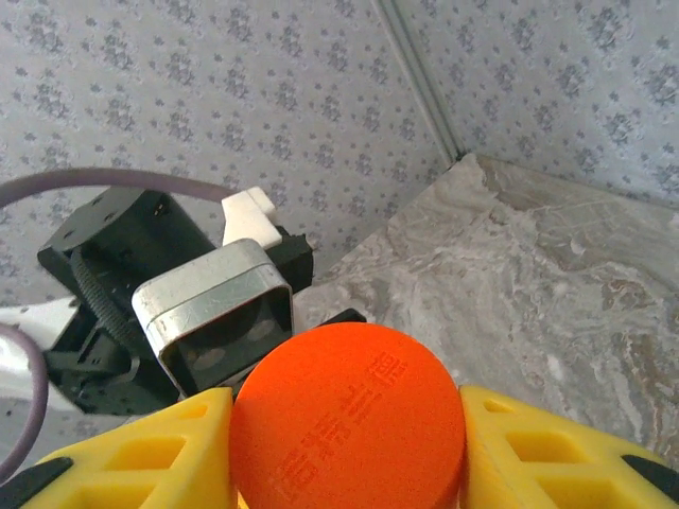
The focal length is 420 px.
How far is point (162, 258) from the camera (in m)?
0.197
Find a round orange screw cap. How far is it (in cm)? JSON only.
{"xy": [347, 418], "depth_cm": 8.0}
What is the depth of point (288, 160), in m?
0.764
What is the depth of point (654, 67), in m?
0.435
